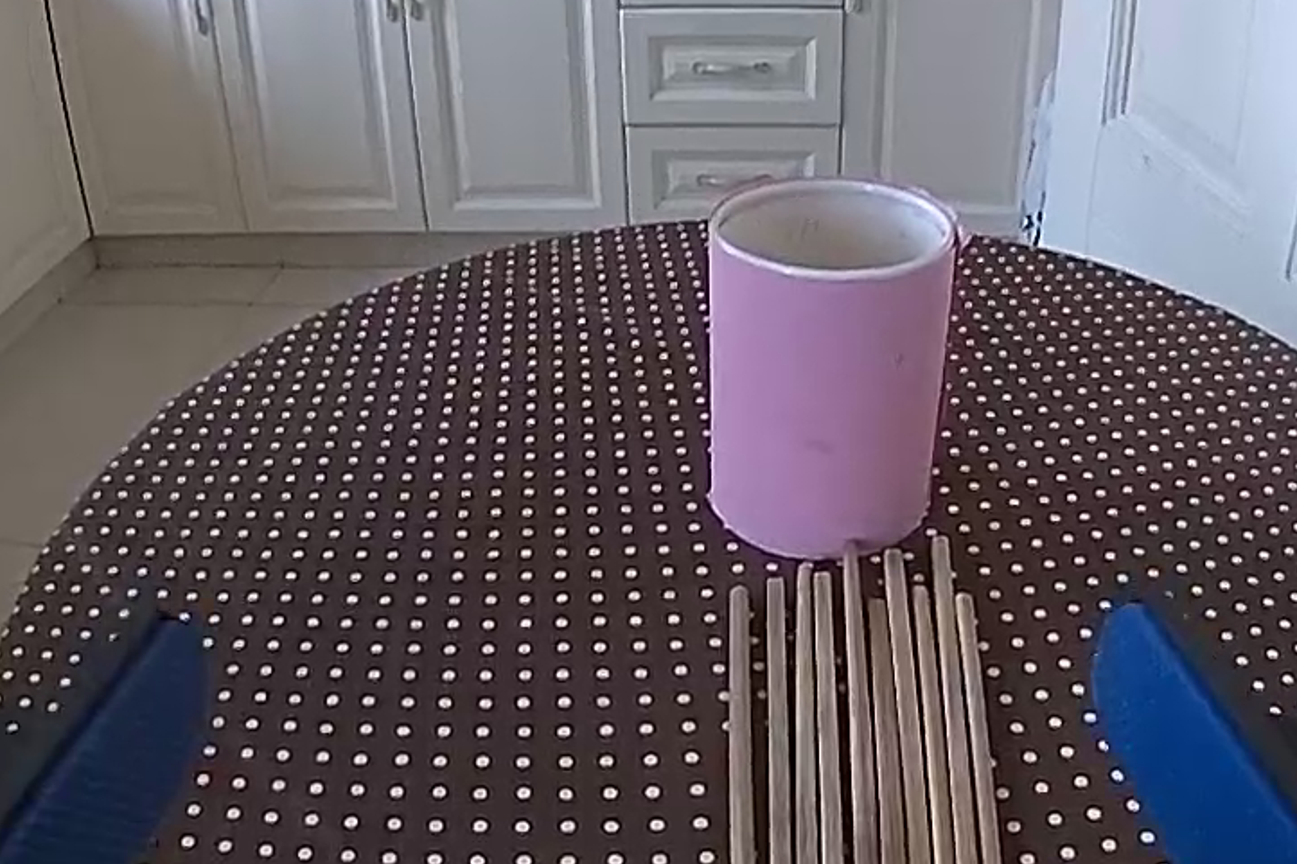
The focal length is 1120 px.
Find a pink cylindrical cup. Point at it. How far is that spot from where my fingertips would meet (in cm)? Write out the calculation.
Where the fingertips would meet: pixel (652, 593), depth ≈ 13.1 cm
Pink cylindrical cup: pixel (829, 390), depth ≈ 34.6 cm
Forward = object depth − fingertip depth = 34.6 − 13.1 = 21.5 cm
Right of the fingertips ≈ 5.5 cm
Down from the fingertips ≈ -0.7 cm
Distance = √(forward² + right² + down²) = √(21.5² + 5.5² + (-0.7)²) = 22.2 cm
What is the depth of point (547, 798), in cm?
28.2
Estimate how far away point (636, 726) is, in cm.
30.6
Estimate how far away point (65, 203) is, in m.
2.086
